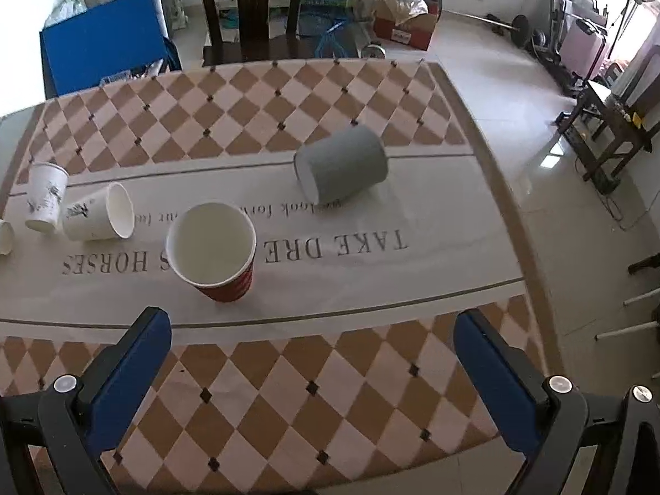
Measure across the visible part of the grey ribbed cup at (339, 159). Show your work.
Physical span ≈ 7.8 cm
Edges: (330, 136), (352, 193)
Span in the image = √((352 - 330)² + (193 - 136)²) = 61 px
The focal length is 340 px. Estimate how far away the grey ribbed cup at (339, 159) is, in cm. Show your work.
Distance from the camera = focal length × physical span / span in the image = 340 × 7.8 / 61 = 43.5 cm
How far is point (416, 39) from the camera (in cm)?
191.7
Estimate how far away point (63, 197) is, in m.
0.45
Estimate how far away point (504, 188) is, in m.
0.51
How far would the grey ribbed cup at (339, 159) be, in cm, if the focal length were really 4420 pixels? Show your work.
Distance from the camera = focal length × physical span / span in the image = 4420 × 7.8 / 61 = 565.2 cm
